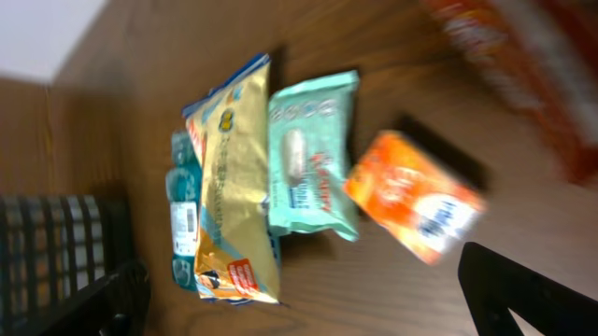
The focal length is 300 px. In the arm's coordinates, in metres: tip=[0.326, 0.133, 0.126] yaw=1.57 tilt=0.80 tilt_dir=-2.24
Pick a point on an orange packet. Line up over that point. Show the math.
Orange packet: at (409, 192)
Going straight down, the gripper lands at: (413, 230)
Offset right in the image ≈ -0.001 m
Offset up in the image ≈ 0.022 m
Image right, in the arm's axes = (cos(yaw), sin(yaw)) = (cos(1.57), sin(1.57)) = (0.001, 1.000)
Image up, in the arm's axes = (-sin(yaw), cos(yaw)) = (-1.000, 0.001)
Move = offset right · image right + offset up · image up = -0.001 · (0.001, 1.000) + 0.022 · (-1.000, 0.001) = (-0.022, -0.001) m
Goal = tip + move = (0.326, 0.133) + (-0.022, -0.001) = (0.304, 0.132) m
Length of the move = √((-0.022)² + (-0.001)²) = 0.022 m
Lined up before moving (within 0.02 m)? 0.022 ≥ 0.02, so no
